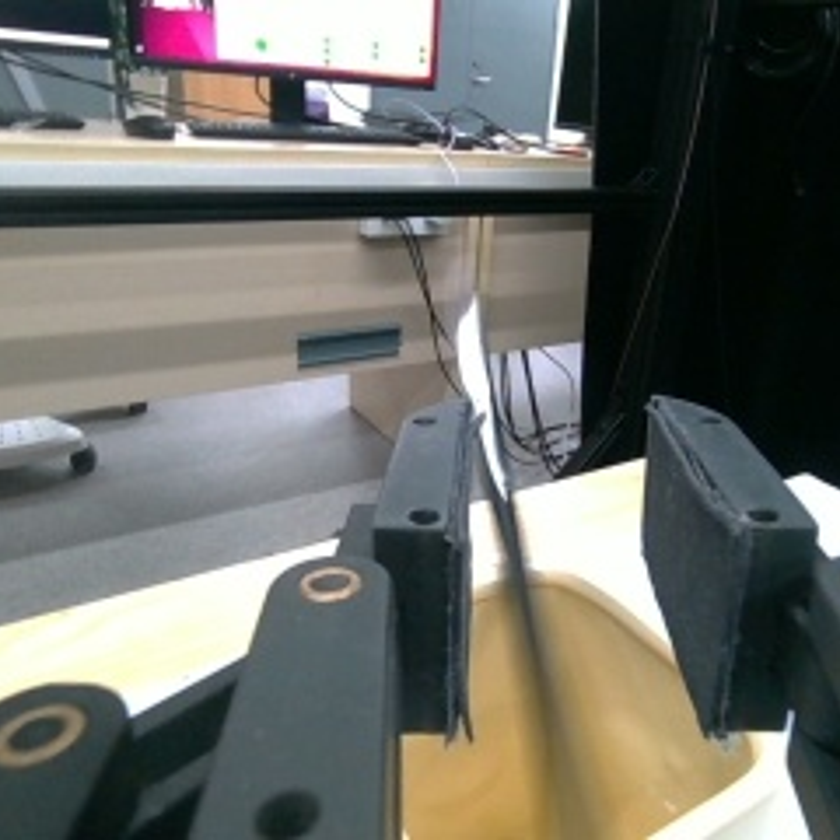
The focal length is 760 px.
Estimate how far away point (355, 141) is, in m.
1.49
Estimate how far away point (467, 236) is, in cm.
150.3
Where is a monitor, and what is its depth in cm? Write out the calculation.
Position in the image: (295, 43)
Endpoints: (134, 61), (435, 61)
Apparent size = 435 - 134 = 301 px
True size ~ 60.7 cm
Distance from the camera = focal length * true size / apparent size = 760 * 60.7 / 301 = 153.3 cm
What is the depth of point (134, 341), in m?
1.27
